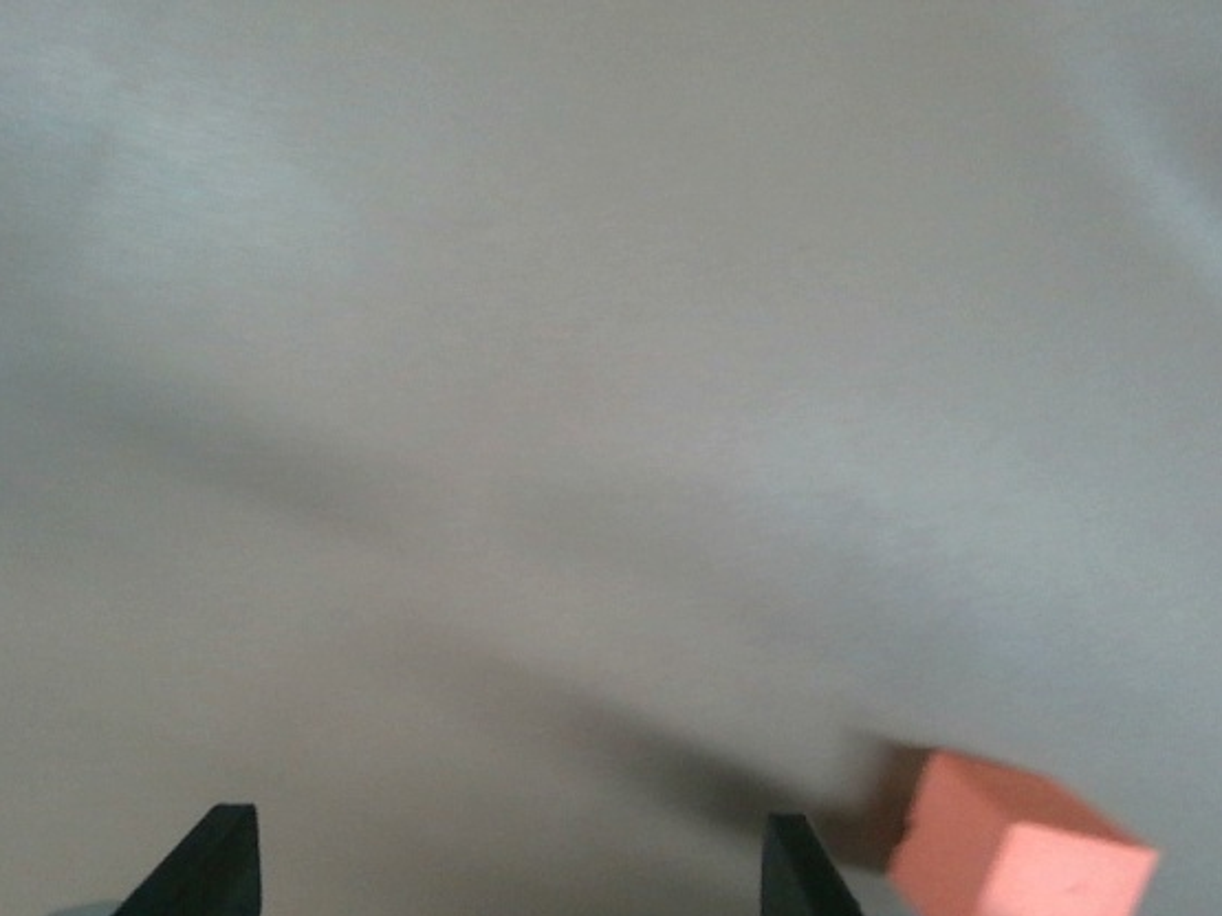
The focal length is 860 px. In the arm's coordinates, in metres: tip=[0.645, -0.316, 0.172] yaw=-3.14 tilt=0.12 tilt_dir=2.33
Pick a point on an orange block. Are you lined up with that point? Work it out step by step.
Orange block: at (1035, 881)
Spot straight below the gripper: (503, 619)
Gap right in the image ~ 0.192 m
Gap up in the image ~ -0.093 m
Image right, in the arm's axes = (cos(yaw), sin(yaw)) = (cos(-3.14), sin(-3.14)) = (-1.000, -0.002)
Image up, in the arm's axes = (-sin(yaw), cos(yaw)) = (0.002, -1.000)
Move = gap right * image right + gap up * image up = 0.192 * (-1.000, -0.002) + (-0.093) * (0.002, -1.000) = (-0.192, 0.093) m
New position = tip + move = (0.645, -0.316) + (-0.192, 0.093) = (0.453, -0.223) m
Length of the move = sqrt((-0.192)**2 + 0.093**2) = 0.213 m
Lined up (within 0.02 m)? 0.213 >= 0.02, so no
